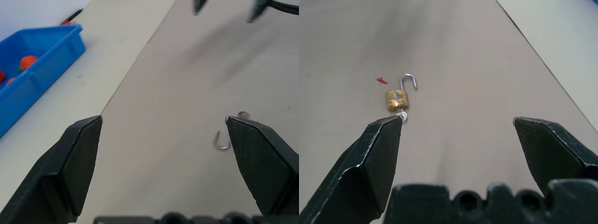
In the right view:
the spot at (x=541, y=151) camera distance	8 cm
the spot at (x=528, y=126)/the spot at (x=417, y=97) closer to camera	the spot at (x=528, y=126)
depth reading for the spot at (x=357, y=187)	6 cm
